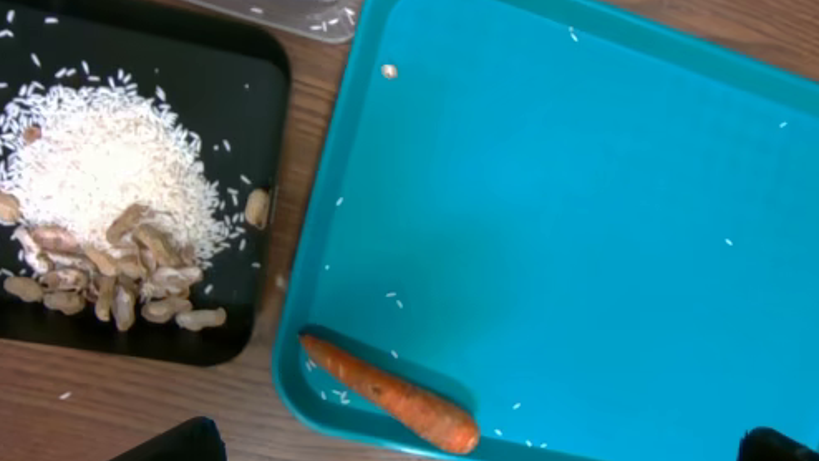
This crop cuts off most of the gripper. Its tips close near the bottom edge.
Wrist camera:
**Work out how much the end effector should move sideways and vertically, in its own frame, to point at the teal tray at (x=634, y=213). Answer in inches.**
right 4.0in, down 2.3in

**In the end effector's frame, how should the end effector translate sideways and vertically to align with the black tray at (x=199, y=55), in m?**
left 0.162m, up 0.042m

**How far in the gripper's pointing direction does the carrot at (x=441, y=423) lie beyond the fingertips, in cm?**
18.2cm

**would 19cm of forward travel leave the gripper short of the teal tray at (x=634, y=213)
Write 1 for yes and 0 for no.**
1

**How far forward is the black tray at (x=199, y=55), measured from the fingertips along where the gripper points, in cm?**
25.6cm

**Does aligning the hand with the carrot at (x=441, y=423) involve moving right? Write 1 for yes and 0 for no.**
0

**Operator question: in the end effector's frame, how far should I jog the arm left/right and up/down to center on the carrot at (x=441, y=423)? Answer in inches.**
left 0.9in, down 6.5in

